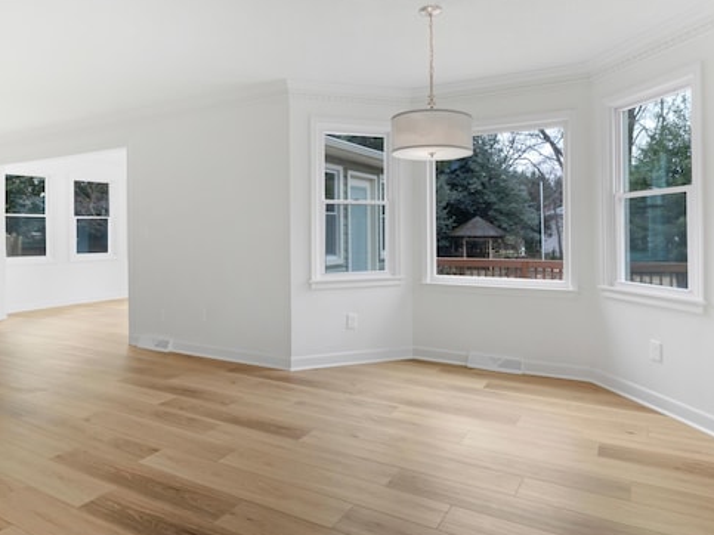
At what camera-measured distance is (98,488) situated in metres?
2.54

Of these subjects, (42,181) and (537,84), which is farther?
(42,181)

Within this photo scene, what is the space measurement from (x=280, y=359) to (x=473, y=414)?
2.00m

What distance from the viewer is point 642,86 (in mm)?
3364

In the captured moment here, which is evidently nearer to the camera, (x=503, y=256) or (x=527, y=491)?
(x=527, y=491)

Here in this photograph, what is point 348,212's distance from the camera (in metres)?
4.75

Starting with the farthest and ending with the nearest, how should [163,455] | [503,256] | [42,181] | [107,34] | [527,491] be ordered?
1. [42,181]
2. [503,256]
3. [107,34]
4. [163,455]
5. [527,491]

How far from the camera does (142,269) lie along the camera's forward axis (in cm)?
561

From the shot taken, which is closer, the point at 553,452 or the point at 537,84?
the point at 553,452

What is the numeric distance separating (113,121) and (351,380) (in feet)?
13.1

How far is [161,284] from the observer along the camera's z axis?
5.46 m

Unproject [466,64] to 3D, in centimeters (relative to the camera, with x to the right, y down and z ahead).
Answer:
(89, -165, 392)

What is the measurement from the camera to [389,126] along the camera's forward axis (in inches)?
182

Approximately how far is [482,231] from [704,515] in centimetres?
285

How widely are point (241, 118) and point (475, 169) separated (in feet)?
7.38

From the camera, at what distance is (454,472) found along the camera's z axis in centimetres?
257

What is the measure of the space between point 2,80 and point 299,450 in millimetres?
4267

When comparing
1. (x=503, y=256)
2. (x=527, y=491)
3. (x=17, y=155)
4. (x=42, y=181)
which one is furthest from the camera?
(x=42, y=181)

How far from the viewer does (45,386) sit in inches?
169

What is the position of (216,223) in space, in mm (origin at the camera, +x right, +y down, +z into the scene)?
(-1365, -432, 5014)

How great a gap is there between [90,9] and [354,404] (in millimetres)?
3063

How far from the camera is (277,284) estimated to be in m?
4.65

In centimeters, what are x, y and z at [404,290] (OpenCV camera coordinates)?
(47, 22, 477)
